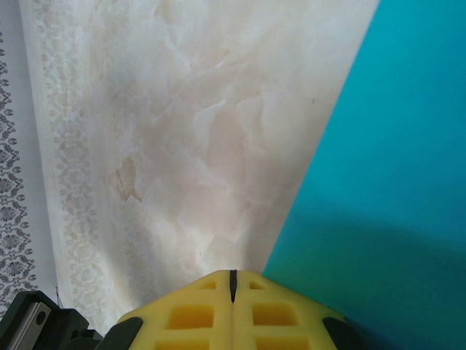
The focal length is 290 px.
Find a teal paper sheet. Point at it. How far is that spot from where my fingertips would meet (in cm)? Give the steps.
Where the fingertips would meet: at (235, 286), depth ≈ 9.3 cm
Teal paper sheet: at (371, 244), depth ≈ 6.1 cm
Ahead = object depth - fingertip depth = 6.1 - 9.3 = -3.2 cm
Right of the fingertips ≈ 2.9 cm
Down from the fingertips ≈ -2.1 cm
Total distance = sqrt(ahead^2 + right^2 + down^2) = sqrt((-3.2)^2 + 2.9^2 + (-2.1)^2) = 4.8 cm
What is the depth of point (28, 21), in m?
0.475
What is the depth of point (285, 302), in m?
0.070
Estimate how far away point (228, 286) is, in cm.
7.8
